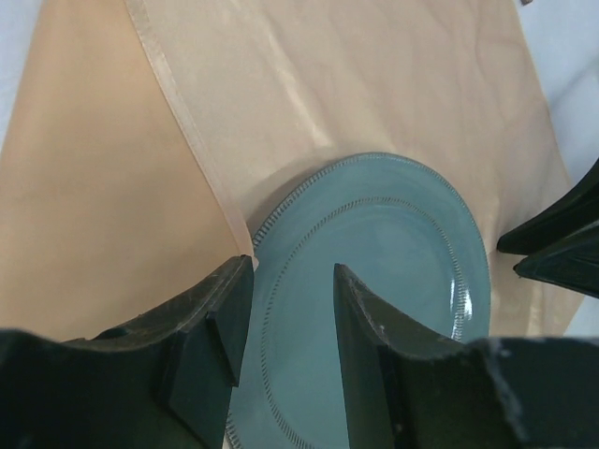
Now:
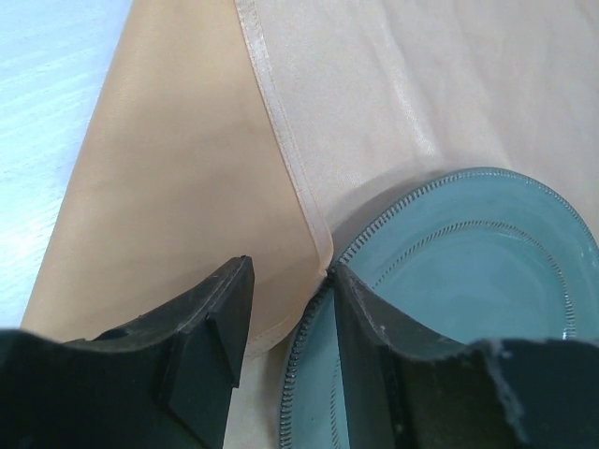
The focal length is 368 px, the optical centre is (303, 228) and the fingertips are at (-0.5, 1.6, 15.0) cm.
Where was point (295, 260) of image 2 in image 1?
[215, 248]
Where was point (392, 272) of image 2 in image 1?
[301, 248]
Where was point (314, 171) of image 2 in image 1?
[224, 168]
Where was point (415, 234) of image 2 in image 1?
[317, 213]
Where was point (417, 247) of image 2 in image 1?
[321, 224]
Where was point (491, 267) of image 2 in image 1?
[387, 236]
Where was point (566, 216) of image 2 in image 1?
[443, 188]
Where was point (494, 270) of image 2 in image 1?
[390, 238]
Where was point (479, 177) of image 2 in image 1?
[368, 160]
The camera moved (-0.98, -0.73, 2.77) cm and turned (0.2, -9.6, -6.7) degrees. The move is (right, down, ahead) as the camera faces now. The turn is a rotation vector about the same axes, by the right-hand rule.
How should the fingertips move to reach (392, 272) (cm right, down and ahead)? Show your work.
Same point in image 1: (301, 248)
Lens distortion: small
With the camera's turn undone = (301, 248) rotated by (-0.2, 9.6, 6.7) degrees = (361, 253)
Parallax in x = 361 - 392 = -31 px
Pixels from centre = 361 - 303 = 58 px
Depth = (focal length × move right - pixels from centre × move ahead) / parallax = (368 × (-0.98) - 58 × 2.77) / (-31) = (-360.64 - 160.66) / (-31) = -521.3 / (-31) = 16.8 cm
Right of the camera = (x - centre x) × depth / focal length = (392 - 303) × 16.8 / 368 = 4.1 cm
Down from the camera = (y - centre y) × depth / focal length = (272 - 228) × 16.8 / 368 = 2.0 cm
Offset = (right, down, depth) - fingertips = (4.1, 2.0, 16.8) - (-0.5, 1.6, 15.0) = (4.6, 0.4, 1.8) cm
If I closed now, would that point be between the fingertips? maybe
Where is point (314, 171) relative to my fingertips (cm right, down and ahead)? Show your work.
Same point in image 1: (224, 168)
Lens distortion: small
With the camera's turn undone = (224, 168) rotated by (-0.2, 9.6, 6.7) degrees = (294, 165)
Parallax in x = 294 - 314 = -20 px
Pixels from centre = 294 - 303 = -9 px
Depth = (focal length × move right - pixels from centre × move ahead) / parallax = (368 × (-0.98) - (-9) × 2.77) / (-20) = (-360.64 - (-24.93)) / (-20) = -335.71 / (-20) = 16.8 cm
Right of the camera = (x - centre x) × depth / focal length = (314 - 303) × 16.8 / 368 = 0.5 cm
Down from the camera = (y - centre y) × depth / focal length = (171 - 228) × 16.8 / 368 = -2.6 cm
Offset = (right, down, depth) - fingertips = (0.5, -2.6, 16.8) - (-0.5, 1.6, 15.0) = (1.0, -4.2, 1.8) cm
If I closed now, would that point be between the fingertips? no
